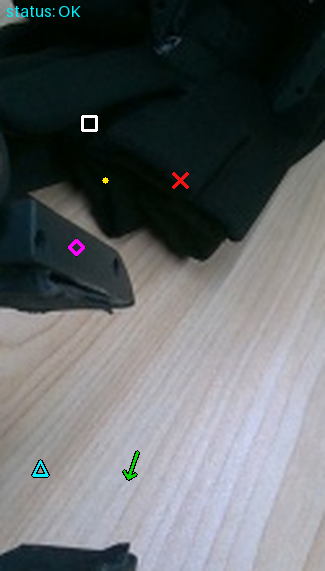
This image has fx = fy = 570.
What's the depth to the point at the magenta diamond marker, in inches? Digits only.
3.3
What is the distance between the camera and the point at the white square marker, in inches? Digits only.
7.1
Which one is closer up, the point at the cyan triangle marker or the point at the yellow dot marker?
point at the cyan triangle marker
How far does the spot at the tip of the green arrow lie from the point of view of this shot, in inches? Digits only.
6.1
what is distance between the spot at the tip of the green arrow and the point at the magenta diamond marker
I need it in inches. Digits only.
3.7
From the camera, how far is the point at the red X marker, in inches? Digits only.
7.1
